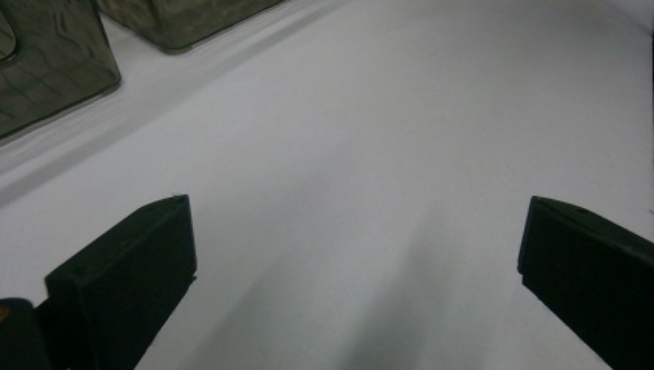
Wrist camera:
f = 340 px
depth reading for pixel [438, 113] ... 8.0in
pixel [350, 281] distance to camera ... 5.2in
pixel [573, 239]/pixel [307, 355] closer to camera ... pixel [573, 239]
